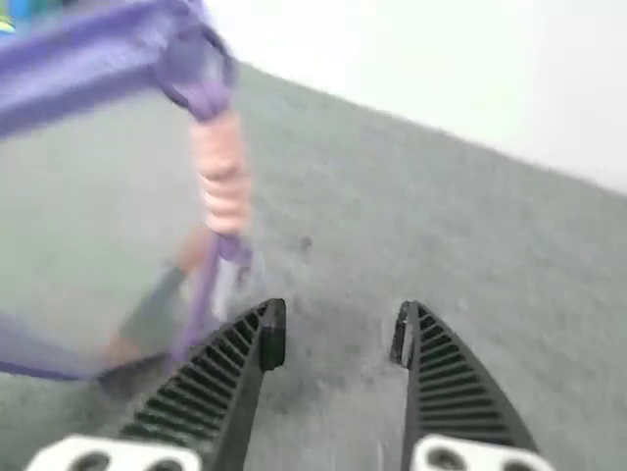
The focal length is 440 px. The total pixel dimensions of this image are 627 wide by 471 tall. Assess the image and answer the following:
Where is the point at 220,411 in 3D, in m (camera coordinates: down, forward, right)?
(0.034, 0.085, -0.020)

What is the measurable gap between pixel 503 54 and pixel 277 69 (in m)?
0.263

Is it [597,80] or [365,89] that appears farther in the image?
[365,89]

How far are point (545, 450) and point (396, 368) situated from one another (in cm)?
10.0

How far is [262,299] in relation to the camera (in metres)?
0.331

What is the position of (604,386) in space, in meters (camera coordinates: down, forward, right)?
(0.103, 0.304, 0.194)

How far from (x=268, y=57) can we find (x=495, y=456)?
553 mm

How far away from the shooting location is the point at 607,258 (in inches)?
15.58

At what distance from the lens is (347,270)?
0.360 metres

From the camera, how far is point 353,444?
0.861 feet

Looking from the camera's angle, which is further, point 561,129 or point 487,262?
point 561,129

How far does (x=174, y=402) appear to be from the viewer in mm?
85

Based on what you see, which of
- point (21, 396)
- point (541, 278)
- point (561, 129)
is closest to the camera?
point (21, 396)

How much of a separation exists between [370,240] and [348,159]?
123 millimetres

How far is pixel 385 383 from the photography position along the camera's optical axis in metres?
0.292

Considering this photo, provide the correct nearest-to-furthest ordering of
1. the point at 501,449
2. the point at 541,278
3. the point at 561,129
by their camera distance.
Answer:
the point at 501,449 → the point at 541,278 → the point at 561,129

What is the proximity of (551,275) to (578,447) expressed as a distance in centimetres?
14.6

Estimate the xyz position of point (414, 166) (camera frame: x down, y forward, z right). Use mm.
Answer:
(-75, 474, 99)

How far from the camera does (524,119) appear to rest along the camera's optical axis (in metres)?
0.473

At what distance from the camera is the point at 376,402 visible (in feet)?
0.926

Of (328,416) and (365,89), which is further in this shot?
(365,89)

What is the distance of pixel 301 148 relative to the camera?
18.89 inches

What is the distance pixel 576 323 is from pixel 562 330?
0.051 feet
